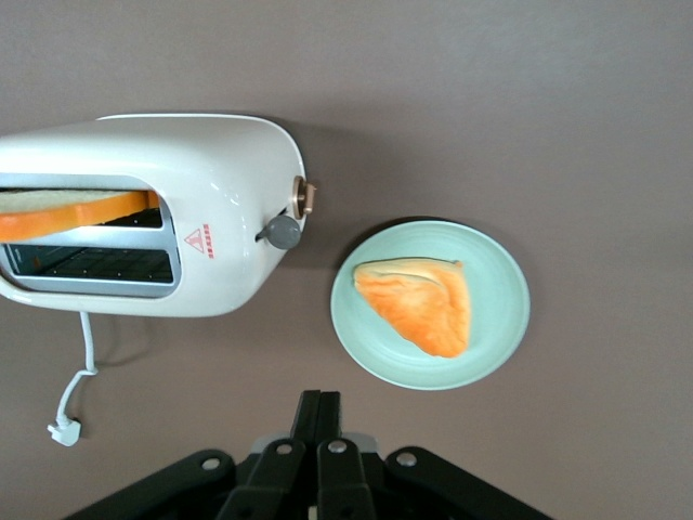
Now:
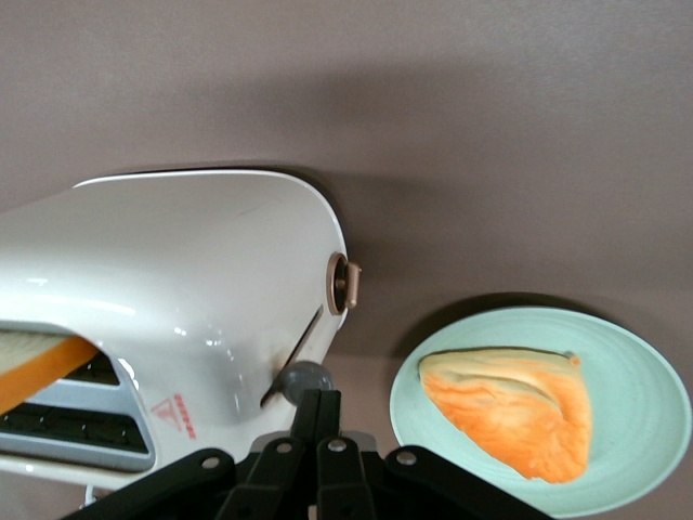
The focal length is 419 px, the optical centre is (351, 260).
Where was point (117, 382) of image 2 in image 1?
[160, 225]
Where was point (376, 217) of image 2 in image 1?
[327, 157]
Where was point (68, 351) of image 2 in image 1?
[132, 198]
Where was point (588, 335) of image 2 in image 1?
[468, 246]
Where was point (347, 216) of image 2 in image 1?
[306, 155]
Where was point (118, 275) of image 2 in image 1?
[171, 150]
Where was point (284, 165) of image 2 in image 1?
[263, 115]
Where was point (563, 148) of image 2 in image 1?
[451, 114]
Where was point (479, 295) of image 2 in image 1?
[397, 218]
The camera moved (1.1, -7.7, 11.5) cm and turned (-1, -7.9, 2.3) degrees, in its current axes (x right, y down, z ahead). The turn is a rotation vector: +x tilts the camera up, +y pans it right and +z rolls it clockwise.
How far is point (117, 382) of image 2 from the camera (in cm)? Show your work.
In image 1: (160, 225)
Lens distortion: small
Corrected for the turn = (160, 225) rotated by (1, 7.9, -2.3) degrees = (225, 226)
Parallax in y = 226 - 382 = -156 px
Pixels from centre = 226 - 260 = -34 px
Depth = (focal length · move down - pixels from centre · move ahead) / parallax = (419 · (-7.7) - (-34) · 11.5) / (-156) = (-3226.3 - (-391)) / (-156) = -2835.3 / (-156) = 18.2 cm
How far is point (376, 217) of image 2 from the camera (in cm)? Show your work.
In image 1: (327, 157)
Lens distortion: small
Corrected for the turn = (327, 157) rotated by (1, 7.9, -2.3) degrees = (381, 149)
Parallax in y = 149 - 217 = -68 px
Pixels from centre = 149 - 260 = -111 px
Depth = (focal length · move down - pixels from centre · move ahead) / parallax = (419 · (-7.7) - (-111) · 11.5) / (-68) = (-3226.3 - (-1276.5)) / (-68) = -1949.8 / (-68) = 28.7 cm
